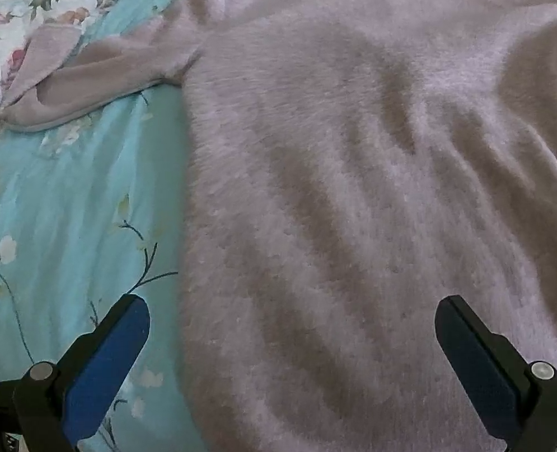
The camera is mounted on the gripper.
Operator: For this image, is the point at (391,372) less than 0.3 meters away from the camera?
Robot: Yes.
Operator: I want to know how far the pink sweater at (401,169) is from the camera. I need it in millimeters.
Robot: 204 millimeters.
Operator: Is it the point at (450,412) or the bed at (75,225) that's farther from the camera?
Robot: The bed at (75,225).
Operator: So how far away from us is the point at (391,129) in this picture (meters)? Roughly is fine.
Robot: 0.22 meters.
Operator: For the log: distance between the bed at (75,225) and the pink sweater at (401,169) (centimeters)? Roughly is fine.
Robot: 25 centimeters.
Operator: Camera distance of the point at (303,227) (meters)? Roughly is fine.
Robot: 0.20 meters.
